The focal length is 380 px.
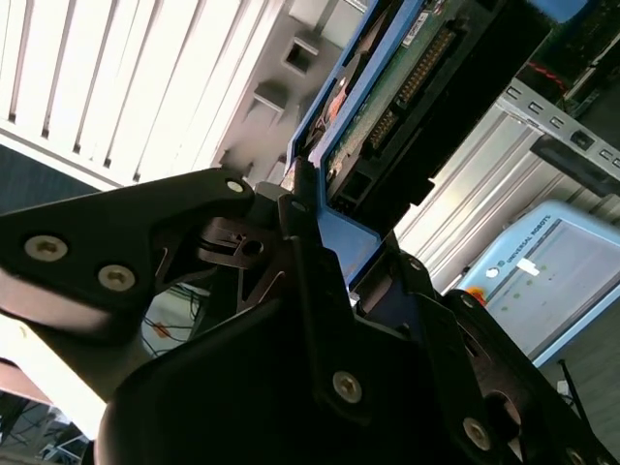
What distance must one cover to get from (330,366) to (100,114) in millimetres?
503

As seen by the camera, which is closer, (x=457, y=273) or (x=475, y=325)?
(x=475, y=325)

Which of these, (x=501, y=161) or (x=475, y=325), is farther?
(x=501, y=161)

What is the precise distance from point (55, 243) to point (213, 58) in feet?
1.36

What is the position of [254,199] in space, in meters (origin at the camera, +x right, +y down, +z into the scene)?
(-0.016, -0.009, 0.112)

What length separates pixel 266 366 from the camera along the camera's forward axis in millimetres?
70

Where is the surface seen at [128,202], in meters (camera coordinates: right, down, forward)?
(-0.040, -0.006, 0.086)

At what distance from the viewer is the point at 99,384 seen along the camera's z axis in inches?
2.47

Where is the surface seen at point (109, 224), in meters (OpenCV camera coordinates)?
(-0.041, -0.001, 0.078)

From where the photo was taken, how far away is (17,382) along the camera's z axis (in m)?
0.08

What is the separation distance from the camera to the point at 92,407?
63 millimetres

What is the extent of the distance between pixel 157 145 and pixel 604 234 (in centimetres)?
59.3

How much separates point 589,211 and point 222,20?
528mm

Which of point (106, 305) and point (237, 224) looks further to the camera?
point (237, 224)

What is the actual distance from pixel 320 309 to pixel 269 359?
0.58 inches

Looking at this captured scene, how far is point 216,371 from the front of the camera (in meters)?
0.06

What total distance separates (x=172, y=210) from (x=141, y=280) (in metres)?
0.02

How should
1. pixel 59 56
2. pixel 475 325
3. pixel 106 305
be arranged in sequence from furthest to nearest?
1. pixel 59 56
2. pixel 475 325
3. pixel 106 305

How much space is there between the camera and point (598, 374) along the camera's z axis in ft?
6.30

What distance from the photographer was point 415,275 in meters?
0.12

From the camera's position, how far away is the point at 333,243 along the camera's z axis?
0.14 meters

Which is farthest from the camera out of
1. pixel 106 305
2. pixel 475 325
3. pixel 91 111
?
pixel 91 111

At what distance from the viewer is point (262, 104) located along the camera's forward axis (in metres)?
0.45
